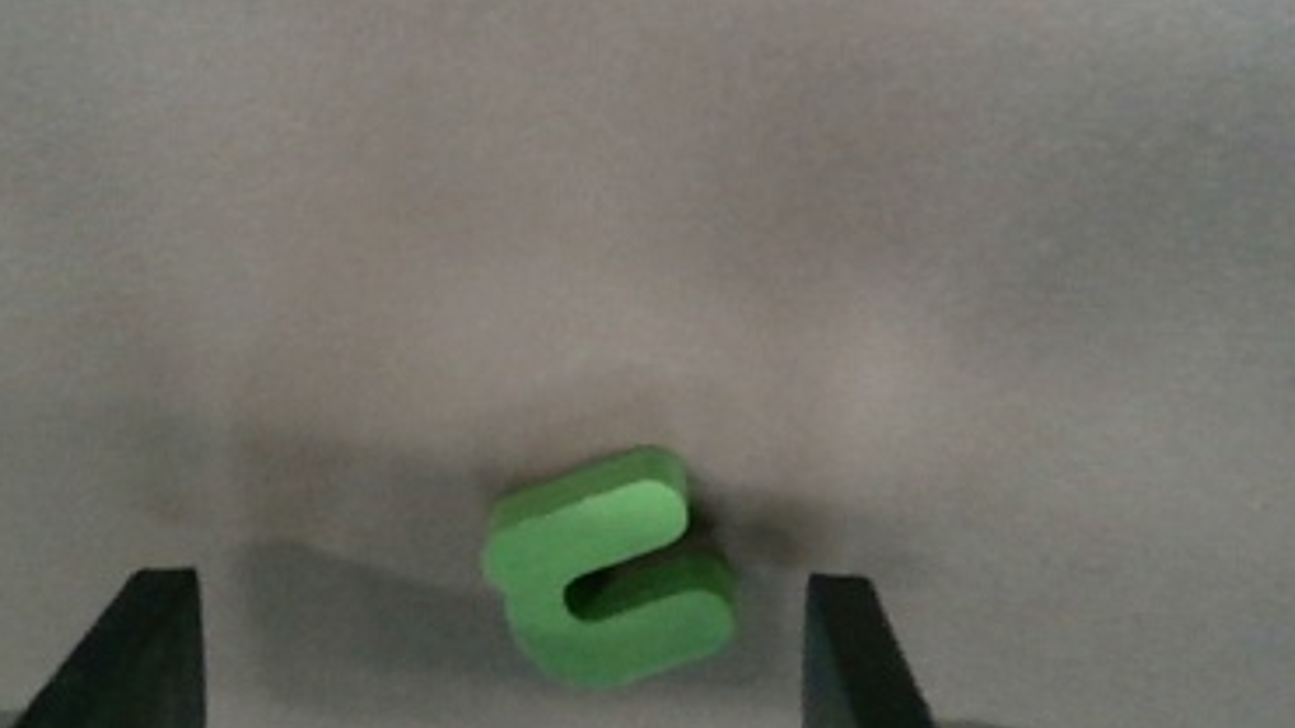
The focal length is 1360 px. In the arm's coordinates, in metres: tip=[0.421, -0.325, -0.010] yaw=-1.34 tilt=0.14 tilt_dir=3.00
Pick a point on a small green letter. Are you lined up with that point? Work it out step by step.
Small green letter: at (610, 565)
Where the gripper would land: (499, 678)
Error right in the image ≈ 0.014 m
Error up in the image ≈ 0.016 m
Image right, in the arm's axes = (cos(yaw), sin(yaw)) = (cos(-1.34), sin(-1.34)) = (0.229, -0.973)
Image up, in the arm's axes = (-sin(yaw), cos(yaw)) = (0.973, 0.229)
Move = error right × image right + error up × image up = 0.014 × (0.229, -0.973) + 0.016 × (0.973, 0.229) = (0.019, -0.010) m
New position = tip + move = (0.421, -0.325) + (0.019, -0.010) = (0.440, -0.335) m
Length of the move = √(0.019² + (-0.010)²) = 0.021 m
Lined up (within 0.02 m)? 0.021 ≥ 0.02, so no
